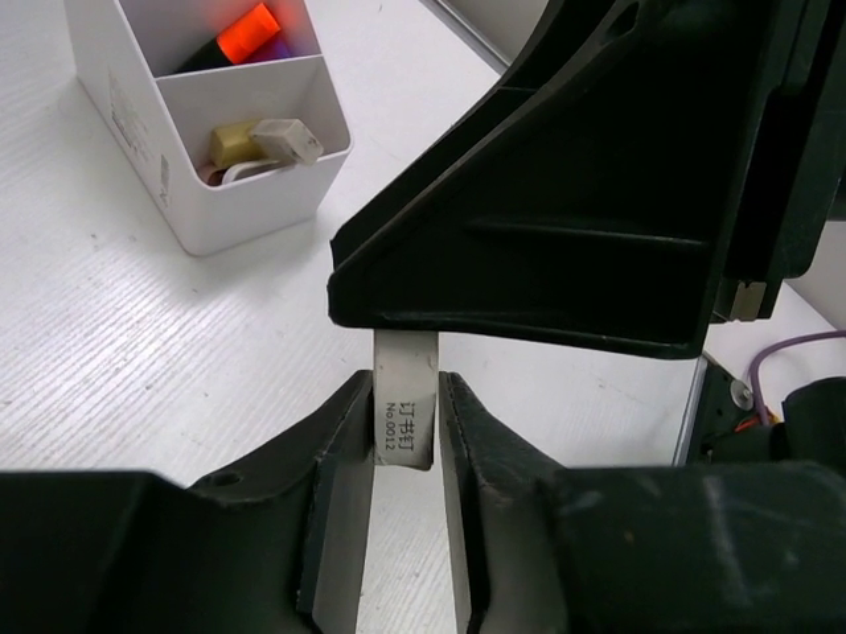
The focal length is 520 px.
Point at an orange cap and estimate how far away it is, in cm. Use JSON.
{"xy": [257, 27], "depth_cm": 27.8}
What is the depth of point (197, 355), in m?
0.281
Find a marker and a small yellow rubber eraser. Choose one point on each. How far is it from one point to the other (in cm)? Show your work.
Marker: pixel (230, 49), depth: about 27.8 cm
Small yellow rubber eraser: pixel (233, 148), depth: about 28.2 cm
Gap across the image: about 5.3 cm
Depth gap = 28.2 - 27.8 = 0.4 cm
Distance = sqrt(gap across the image^2 + depth gap^2) = sqrt(5.3^2 + 0.4^2) = 5.3 cm
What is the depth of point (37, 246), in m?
0.264
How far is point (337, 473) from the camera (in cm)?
9.3
